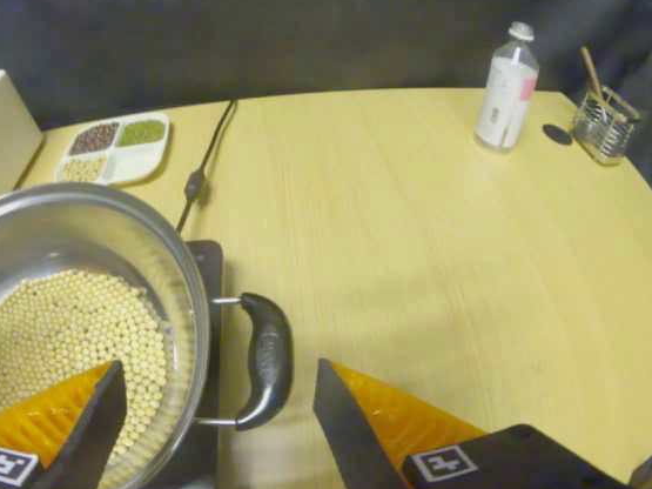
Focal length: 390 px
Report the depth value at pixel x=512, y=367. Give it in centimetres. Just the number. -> 29.7
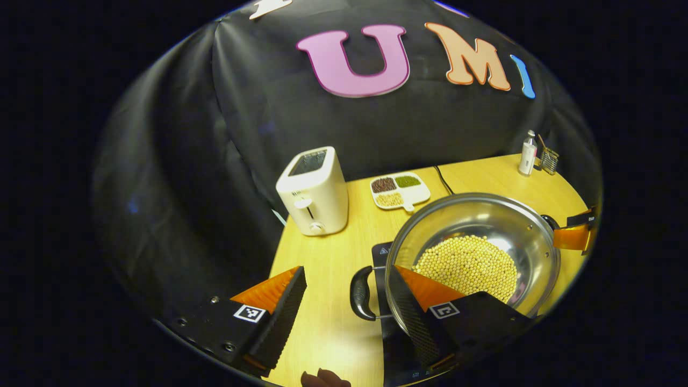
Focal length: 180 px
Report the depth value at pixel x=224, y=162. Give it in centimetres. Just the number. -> 45.0
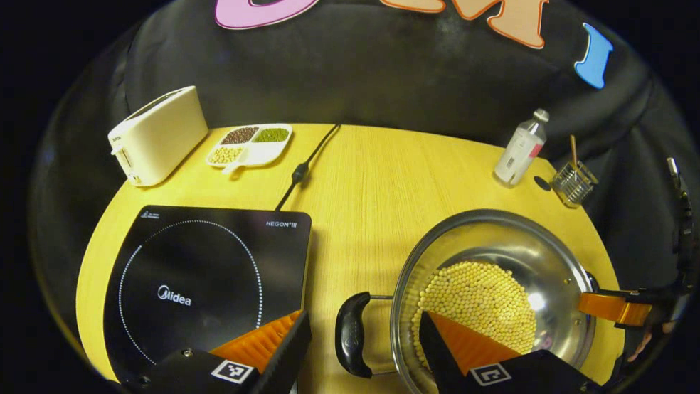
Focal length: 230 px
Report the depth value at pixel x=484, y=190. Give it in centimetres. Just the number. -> 35.6
